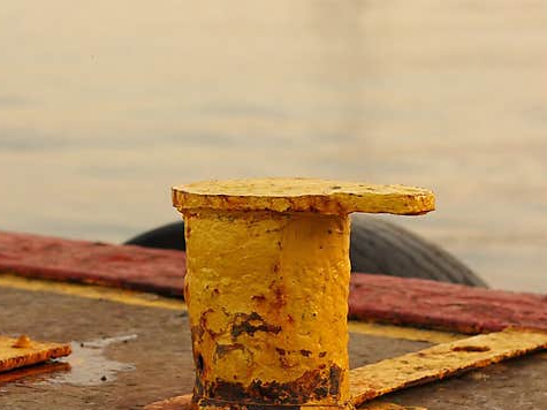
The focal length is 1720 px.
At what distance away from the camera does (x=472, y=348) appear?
18.7 feet

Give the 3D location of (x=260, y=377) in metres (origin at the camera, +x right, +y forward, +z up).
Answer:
(-0.03, 4.58, -0.46)

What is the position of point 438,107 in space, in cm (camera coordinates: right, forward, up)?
(254, 2665, 150)

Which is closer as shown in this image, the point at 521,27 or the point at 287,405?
the point at 287,405

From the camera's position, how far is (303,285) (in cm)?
452

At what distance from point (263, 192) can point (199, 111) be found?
68.7ft

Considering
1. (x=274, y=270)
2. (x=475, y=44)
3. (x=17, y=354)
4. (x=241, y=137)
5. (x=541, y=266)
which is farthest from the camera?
(x=475, y=44)

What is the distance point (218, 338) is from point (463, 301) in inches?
78.3

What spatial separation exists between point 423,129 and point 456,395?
1861 cm

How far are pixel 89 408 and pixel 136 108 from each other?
21.0 metres

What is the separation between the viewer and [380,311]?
6.27m

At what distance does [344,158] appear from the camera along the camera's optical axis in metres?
20.9

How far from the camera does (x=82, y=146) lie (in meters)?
21.4

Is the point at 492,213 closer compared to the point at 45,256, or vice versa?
the point at 45,256

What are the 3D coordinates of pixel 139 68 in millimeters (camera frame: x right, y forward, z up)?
(-2547, 32710, 2604)

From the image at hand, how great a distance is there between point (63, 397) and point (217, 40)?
34.9 meters

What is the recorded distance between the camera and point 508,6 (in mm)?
52384

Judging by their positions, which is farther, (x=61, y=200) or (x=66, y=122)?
(x=66, y=122)

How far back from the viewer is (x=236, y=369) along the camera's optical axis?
459 centimetres

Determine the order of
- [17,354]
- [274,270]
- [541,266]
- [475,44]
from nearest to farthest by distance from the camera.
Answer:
1. [274,270]
2. [17,354]
3. [541,266]
4. [475,44]

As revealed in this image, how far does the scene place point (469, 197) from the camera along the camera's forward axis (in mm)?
17845

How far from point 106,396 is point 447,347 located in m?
1.23

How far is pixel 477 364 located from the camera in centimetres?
550
